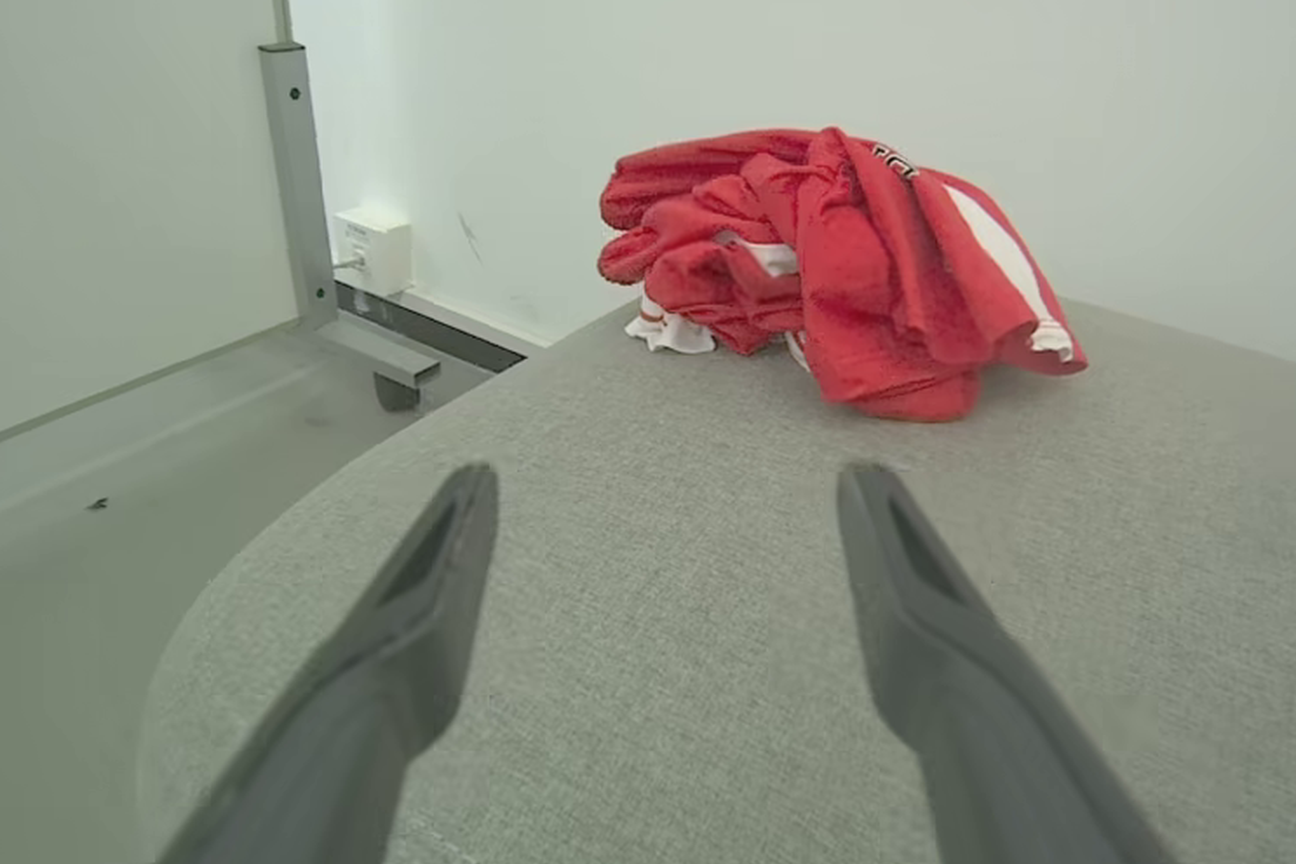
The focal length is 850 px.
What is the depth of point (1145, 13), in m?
0.599
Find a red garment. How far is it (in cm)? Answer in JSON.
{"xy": [915, 297], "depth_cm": 33.0}
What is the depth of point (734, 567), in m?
0.297
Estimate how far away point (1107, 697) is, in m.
0.253
